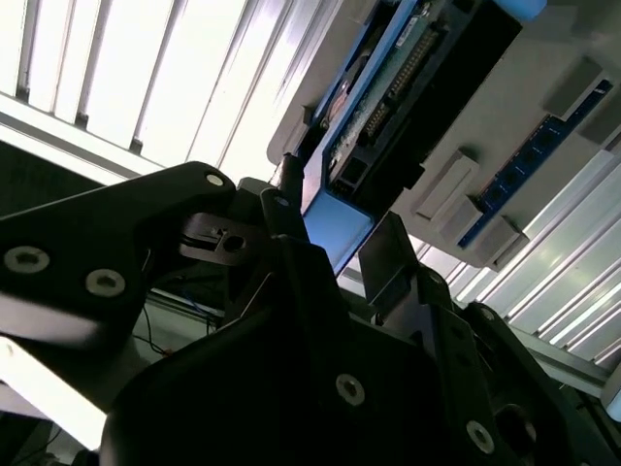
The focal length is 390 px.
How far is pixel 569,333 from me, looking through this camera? 37.2 cm or so.
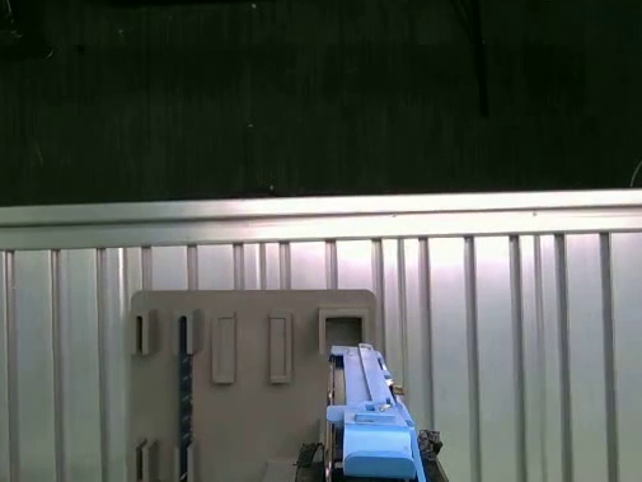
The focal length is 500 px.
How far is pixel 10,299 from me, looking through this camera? 43.7 cm or so.
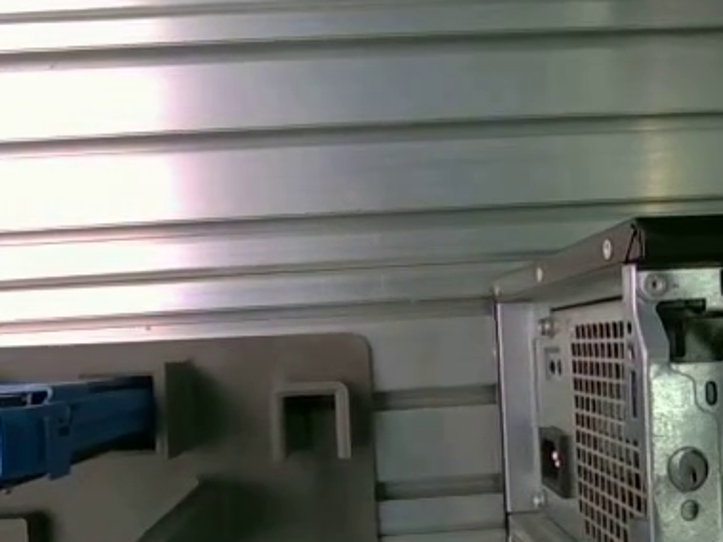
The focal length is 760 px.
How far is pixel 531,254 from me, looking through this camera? 33.8 cm or so.
